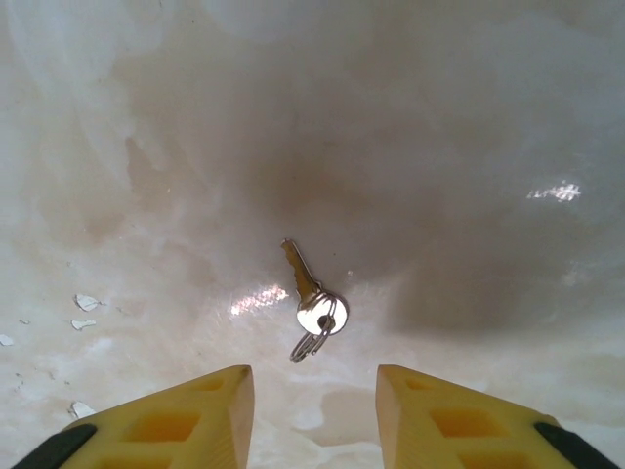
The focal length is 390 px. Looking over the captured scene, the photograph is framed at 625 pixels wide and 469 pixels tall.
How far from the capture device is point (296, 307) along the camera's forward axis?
0.349ft

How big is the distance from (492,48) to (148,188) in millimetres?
86

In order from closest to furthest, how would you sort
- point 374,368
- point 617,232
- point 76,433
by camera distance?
point 76,433 → point 617,232 → point 374,368

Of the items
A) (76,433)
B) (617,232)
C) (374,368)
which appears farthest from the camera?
(374,368)

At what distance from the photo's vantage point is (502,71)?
0.244 ft

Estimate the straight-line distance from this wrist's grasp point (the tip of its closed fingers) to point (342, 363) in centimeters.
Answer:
1.9

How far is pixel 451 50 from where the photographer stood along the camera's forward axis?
75 millimetres

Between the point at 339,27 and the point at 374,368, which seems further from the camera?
the point at 374,368

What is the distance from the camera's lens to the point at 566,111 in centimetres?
7.5

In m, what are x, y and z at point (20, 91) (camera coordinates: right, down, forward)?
(-0.076, -0.038, 0.098)

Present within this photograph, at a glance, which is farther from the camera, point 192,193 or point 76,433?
point 192,193

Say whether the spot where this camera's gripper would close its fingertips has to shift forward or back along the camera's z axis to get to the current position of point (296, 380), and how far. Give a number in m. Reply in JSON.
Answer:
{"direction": "forward", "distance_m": 0.024}

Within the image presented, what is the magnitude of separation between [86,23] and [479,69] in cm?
8.8

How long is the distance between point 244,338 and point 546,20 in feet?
0.343

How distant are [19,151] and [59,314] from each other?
5.5 centimetres

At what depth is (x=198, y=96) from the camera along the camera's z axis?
0.089 metres

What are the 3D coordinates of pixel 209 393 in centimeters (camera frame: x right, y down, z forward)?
(-2.0, 3.0, 7.5)

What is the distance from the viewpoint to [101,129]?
9.8 cm

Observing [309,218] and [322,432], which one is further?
[322,432]

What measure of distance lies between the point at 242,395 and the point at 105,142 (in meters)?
0.072

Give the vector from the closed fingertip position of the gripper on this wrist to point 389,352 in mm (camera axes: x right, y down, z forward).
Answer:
(20, -4, 13)

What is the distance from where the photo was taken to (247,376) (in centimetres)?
8.6

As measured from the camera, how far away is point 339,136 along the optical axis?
86 millimetres

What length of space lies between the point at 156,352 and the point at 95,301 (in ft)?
0.084

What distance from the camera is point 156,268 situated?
11.2 centimetres

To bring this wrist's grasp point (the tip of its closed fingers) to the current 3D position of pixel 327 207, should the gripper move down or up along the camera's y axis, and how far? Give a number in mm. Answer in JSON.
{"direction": "up", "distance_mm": 43}

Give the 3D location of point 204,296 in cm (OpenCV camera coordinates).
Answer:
(-3.2, 1.7, 11.2)
